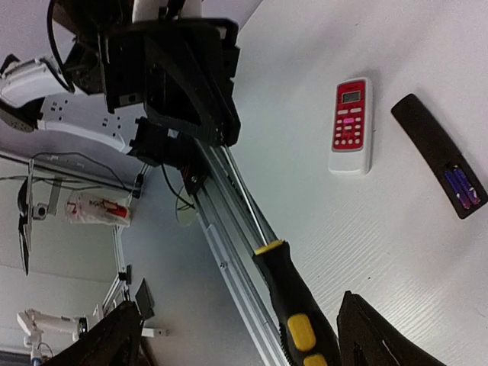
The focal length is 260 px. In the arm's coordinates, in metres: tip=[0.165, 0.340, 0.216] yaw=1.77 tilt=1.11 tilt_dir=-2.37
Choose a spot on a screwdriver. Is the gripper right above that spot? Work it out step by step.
Screwdriver: pixel (309, 339)
Where the gripper would land: (278, 311)
Gap right in the image ≈ 0.011 m
Gap up in the image ≈ -0.015 m
Image right, in the arm's axes = (cos(yaw), sin(yaw)) = (cos(1.77), sin(1.77)) = (-0.198, 0.980)
Image up, in the arm's axes = (-sin(yaw), cos(yaw)) = (-0.980, -0.198)
Move = gap right × image right + gap up × image up = 0.011 × (-0.198, 0.980) + (-0.015) × (-0.980, -0.198) = (0.013, 0.014) m
New position = tip + move = (0.165, 0.340) + (0.013, 0.014) = (0.178, 0.354) m
Distance to move = √(0.013² + 0.014²) = 0.019 m
Lined up (within 0.02 m)? 0.019 < 0.02, so yes
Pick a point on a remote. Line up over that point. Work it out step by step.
Remote: pixel (349, 158)
Where the gripper would land: (278, 311)
Gap right in the image ≈ -0.023 m (measured parallel to the ground, though from here the point appears right of the landing spot)
Gap up in the image ≈ 0.149 m
Image right, in the arm's axes = (cos(yaw), sin(yaw)) = (cos(1.77), sin(1.77)) = (-0.198, 0.980)
Image up, in the arm's axes = (-sin(yaw), cos(yaw)) = (-0.980, -0.198)
Move = gap right × image right + gap up × image up = -0.023 × (-0.198, 0.980) + 0.149 × (-0.980, -0.198) = (-0.141, -0.052) m
New position = tip + move = (0.165, 0.340) + (-0.141, -0.052) = (0.024, 0.288) m
Distance to move = √((-0.141)² + (-0.052)²) = 0.150 m
Already lined up (within 0.02 m)? 0.150 ≥ 0.02, so no
